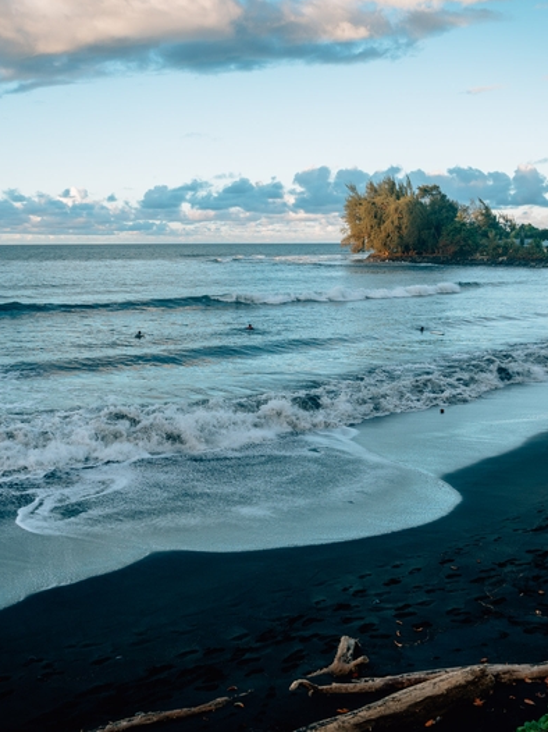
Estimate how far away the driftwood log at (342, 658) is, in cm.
417.2
